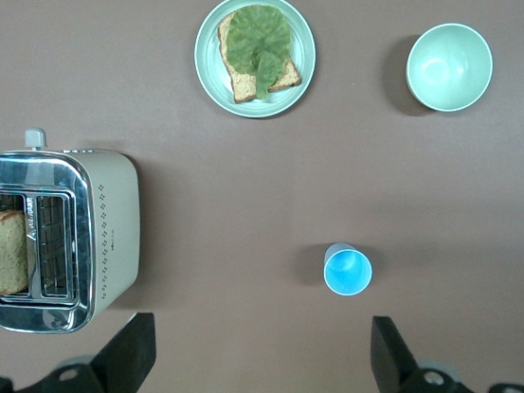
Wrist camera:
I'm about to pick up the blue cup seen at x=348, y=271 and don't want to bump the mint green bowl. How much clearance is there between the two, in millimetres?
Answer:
266
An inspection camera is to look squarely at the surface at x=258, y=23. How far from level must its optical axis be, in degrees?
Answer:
86
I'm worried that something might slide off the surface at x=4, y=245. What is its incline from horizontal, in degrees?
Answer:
64
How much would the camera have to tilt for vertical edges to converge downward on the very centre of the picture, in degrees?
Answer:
8
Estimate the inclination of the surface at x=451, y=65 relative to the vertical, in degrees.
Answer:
74
